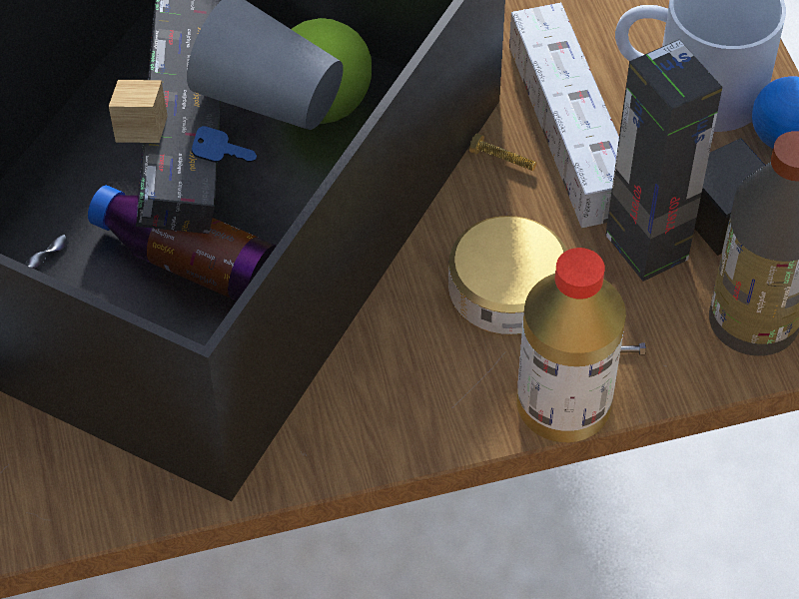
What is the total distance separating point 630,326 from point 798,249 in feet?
0.512

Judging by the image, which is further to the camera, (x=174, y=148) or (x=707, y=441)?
(x=707, y=441)

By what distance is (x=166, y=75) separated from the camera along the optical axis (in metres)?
1.307

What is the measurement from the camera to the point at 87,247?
134.3 cm

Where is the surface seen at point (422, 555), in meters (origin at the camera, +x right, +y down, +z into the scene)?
(0.027, 0.298, 2.152)

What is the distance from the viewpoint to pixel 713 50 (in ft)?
4.390

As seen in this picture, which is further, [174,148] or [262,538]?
[262,538]

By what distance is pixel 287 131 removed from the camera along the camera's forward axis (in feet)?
4.615

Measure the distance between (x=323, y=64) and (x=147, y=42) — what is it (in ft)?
0.868

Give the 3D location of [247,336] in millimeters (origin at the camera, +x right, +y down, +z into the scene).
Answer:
(-93, 23, 1129)

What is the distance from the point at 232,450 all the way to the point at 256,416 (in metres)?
0.030

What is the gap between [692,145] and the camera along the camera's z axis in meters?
1.220

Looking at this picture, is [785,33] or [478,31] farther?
[785,33]

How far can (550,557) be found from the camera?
84.63 inches

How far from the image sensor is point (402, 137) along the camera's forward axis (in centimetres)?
125.0

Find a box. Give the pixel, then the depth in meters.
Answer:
[172, 160], 1.271 meters

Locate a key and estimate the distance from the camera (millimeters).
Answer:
(218, 146), 1277 millimeters

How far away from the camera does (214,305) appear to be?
1.311 metres

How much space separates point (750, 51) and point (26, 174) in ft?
1.779
